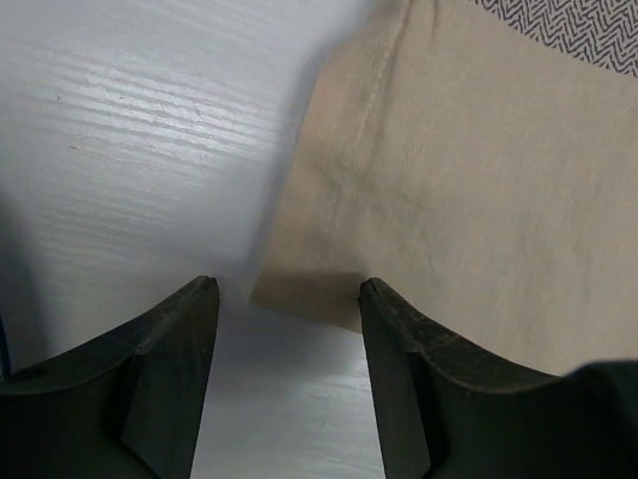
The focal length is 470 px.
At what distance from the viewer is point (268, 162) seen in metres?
0.146

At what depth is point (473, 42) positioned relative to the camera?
0.154 m

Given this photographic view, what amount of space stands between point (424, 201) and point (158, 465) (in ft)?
0.358

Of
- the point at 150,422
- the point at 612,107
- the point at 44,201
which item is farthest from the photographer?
the point at 612,107

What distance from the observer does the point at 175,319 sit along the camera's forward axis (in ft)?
0.356

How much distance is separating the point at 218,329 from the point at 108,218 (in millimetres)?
48

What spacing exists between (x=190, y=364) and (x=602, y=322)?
14.8cm

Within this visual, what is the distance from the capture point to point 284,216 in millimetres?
148

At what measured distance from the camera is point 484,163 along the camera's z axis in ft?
0.524

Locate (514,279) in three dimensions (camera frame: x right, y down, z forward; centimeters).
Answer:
(6.9, 1.4, 16.7)

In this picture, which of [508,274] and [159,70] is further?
[508,274]

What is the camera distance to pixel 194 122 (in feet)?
0.467

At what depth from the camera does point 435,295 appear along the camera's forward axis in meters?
0.162

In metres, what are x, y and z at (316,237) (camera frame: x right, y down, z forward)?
(-0.001, -0.001, 0.151)

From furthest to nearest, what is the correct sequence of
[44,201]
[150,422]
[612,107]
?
[612,107], [44,201], [150,422]

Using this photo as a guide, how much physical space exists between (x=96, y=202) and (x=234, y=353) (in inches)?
2.50

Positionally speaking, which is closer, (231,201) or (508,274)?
(231,201)

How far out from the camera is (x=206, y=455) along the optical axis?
15.1cm

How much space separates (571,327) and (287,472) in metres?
0.114

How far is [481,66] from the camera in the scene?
0.510ft

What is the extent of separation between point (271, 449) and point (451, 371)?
0.101 m

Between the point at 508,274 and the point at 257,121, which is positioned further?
the point at 508,274

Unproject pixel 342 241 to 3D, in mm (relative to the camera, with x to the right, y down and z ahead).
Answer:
(8, 1, 153)
